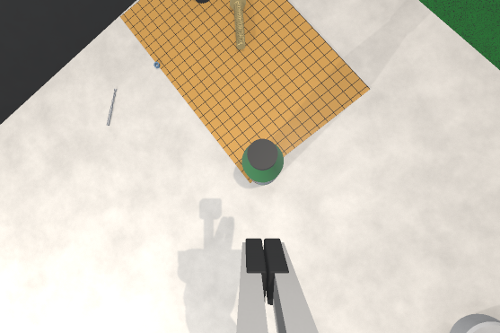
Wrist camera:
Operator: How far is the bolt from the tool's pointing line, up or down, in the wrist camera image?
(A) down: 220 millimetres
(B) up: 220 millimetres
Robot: (B)
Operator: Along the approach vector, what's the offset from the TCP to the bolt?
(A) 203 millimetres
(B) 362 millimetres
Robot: (B)
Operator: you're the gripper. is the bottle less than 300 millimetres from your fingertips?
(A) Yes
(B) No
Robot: (A)
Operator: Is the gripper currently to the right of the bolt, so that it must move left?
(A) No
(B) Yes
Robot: (B)
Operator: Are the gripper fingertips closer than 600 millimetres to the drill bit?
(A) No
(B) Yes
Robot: (B)
